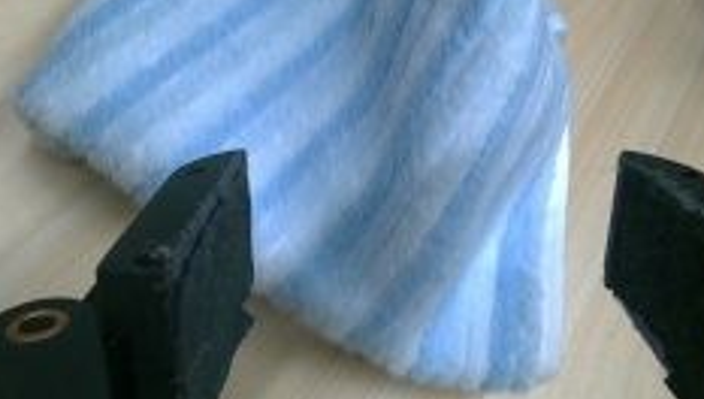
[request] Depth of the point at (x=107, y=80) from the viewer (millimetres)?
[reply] Roughly 146 millimetres.
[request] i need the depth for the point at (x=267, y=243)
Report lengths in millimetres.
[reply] Roughly 147 millimetres.
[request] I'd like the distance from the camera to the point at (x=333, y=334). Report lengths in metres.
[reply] Roughly 0.151 metres.
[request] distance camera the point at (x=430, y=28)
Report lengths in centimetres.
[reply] Roughly 13.3 centimetres.
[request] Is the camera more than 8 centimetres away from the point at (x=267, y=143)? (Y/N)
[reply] Y.
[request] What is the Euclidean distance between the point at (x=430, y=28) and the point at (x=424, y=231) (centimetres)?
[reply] Roughly 4.3 centimetres.
